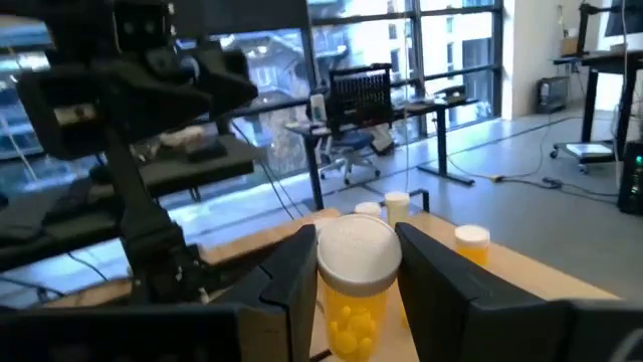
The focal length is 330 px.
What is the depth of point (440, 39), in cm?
453.6
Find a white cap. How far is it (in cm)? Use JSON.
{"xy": [358, 247], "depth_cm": 9.6}
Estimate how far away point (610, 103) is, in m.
3.361
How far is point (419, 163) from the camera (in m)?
3.672
